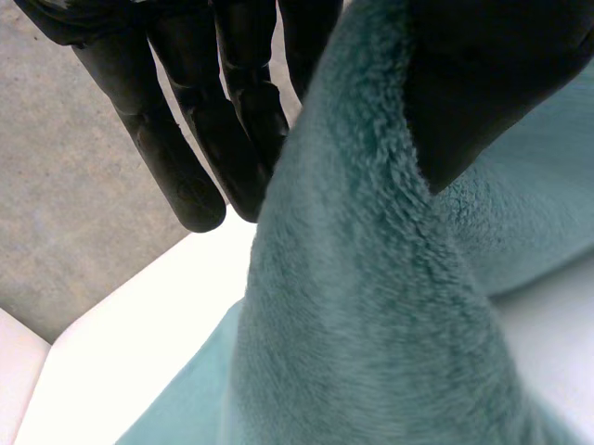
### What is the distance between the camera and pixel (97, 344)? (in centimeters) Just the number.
52.5

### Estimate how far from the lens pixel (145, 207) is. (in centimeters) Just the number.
64.3

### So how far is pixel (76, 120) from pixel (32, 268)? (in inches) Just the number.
10.1

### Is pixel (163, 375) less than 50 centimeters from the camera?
Yes

